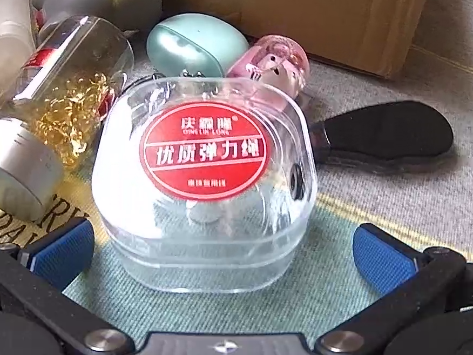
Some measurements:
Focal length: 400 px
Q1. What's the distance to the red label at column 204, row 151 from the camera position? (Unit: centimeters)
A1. about 13.3 cm

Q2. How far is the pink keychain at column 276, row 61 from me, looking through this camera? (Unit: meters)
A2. about 0.192 m

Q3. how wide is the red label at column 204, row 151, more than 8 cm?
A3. no

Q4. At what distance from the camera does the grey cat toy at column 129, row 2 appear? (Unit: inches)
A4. about 8.5 in

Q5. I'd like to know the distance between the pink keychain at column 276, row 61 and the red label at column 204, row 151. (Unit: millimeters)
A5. about 78 mm

